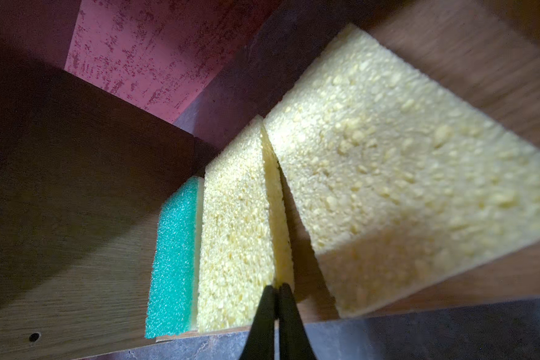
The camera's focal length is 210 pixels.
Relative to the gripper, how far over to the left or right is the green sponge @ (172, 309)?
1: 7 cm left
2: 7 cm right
1
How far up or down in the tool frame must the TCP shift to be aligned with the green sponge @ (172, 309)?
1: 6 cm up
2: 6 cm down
2
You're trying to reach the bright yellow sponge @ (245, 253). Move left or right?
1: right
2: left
2
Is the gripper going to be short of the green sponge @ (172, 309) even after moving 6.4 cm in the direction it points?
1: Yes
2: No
2
